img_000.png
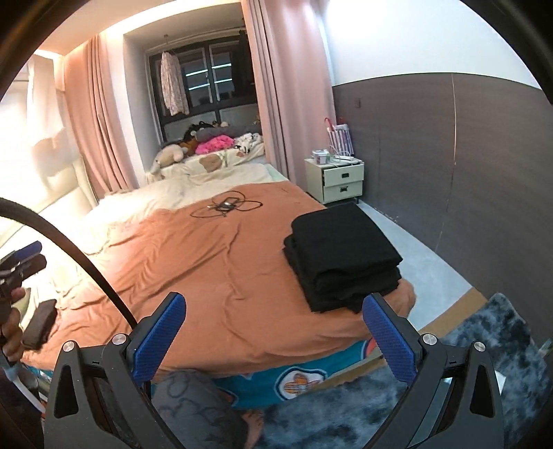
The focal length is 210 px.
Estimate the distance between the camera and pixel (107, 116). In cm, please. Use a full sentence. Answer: In camera coordinates, pixel (107, 116) has a depth of 109.6cm.
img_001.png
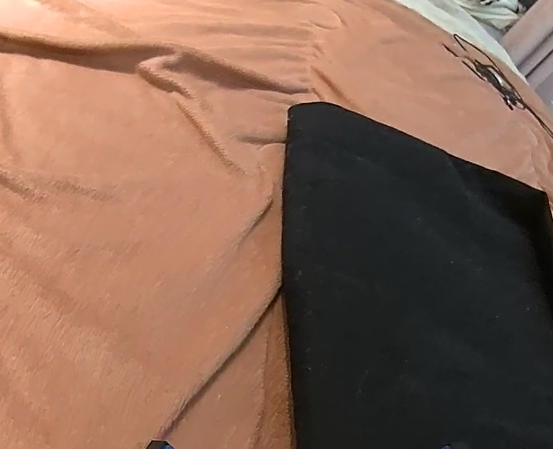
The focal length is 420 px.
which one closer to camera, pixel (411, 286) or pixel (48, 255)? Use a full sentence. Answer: Between pixel (411, 286) and pixel (48, 255), the one closer to the camera is pixel (48, 255).
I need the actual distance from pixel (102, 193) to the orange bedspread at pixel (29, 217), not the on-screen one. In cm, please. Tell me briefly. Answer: Straight-line distance, pixel (102, 193) to the orange bedspread at pixel (29, 217): 3.9cm.
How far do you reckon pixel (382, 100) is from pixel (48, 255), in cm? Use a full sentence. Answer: A string stretched from pixel (382, 100) to pixel (48, 255) would measure 34.8cm.
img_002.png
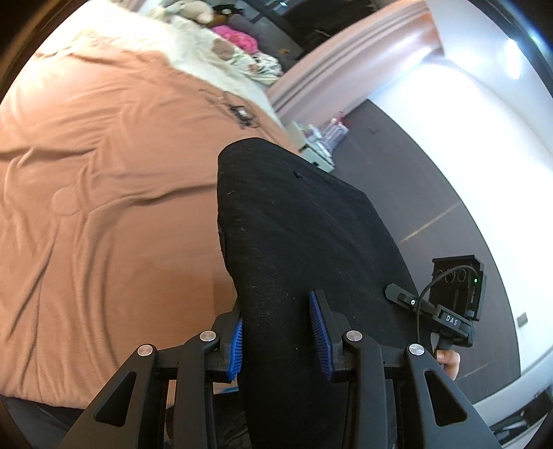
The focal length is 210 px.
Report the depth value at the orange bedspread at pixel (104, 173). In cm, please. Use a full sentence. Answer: The orange bedspread at pixel (104, 173) appears at a camera distance of 23.9cm.
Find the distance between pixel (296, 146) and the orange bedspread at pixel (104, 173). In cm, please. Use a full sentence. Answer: From pixel (296, 146) to the orange bedspread at pixel (104, 173) it is 140.4cm.
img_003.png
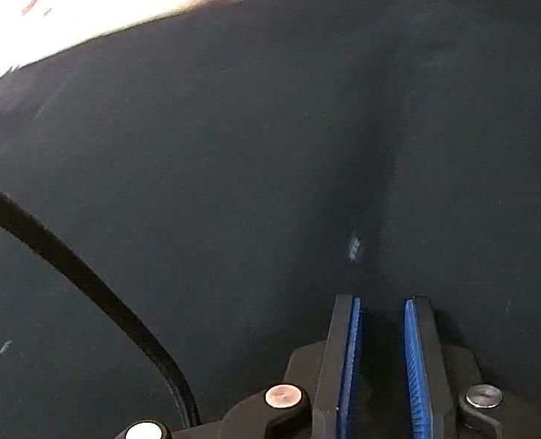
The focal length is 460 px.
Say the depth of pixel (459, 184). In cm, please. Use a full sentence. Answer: The estimated depth of pixel (459, 184) from the camera is 12.1cm.
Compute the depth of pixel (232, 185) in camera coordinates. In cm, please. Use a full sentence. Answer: Measured from the camera, pixel (232, 185) is 16.0cm away.
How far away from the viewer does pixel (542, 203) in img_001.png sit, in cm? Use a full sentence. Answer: The photo places pixel (542, 203) in img_001.png at a depth of 30.8cm.
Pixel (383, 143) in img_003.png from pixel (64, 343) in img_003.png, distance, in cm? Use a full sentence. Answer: The distance separating pixel (383, 143) in img_003.png and pixel (64, 343) in img_003.png is roughly 14.4cm.
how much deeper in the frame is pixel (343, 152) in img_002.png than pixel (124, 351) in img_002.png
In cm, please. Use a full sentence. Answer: The additional distance from the camera to pixel (343, 152) in img_002.png, beyond pixel (124, 351) in img_002.png, is 146.1cm.
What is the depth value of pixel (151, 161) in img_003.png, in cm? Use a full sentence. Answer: Pixel (151, 161) in img_003.png sits 18.3cm from the camera.
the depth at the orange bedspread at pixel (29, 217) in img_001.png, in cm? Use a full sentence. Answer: The depth of the orange bedspread at pixel (29, 217) in img_001.png is 17.2cm.
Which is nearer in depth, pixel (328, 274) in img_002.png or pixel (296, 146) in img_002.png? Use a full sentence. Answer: Of pixel (328, 274) in img_002.png and pixel (296, 146) in img_002.png, the lower depth value goes to pixel (328, 274) in img_002.png.
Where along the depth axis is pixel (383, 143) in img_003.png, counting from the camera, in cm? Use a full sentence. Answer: In camera coordinates, pixel (383, 143) in img_003.png has a depth of 13.8cm.
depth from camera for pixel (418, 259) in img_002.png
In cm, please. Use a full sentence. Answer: The distance from the camera to pixel (418, 259) in img_002.png is 115.9cm.
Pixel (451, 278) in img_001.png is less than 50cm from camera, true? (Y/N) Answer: Y
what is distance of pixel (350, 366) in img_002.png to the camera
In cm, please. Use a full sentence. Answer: Looking through the camera, pixel (350, 366) in img_002.png is about 6.5cm away.
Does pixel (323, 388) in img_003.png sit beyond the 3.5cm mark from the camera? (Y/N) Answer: Y
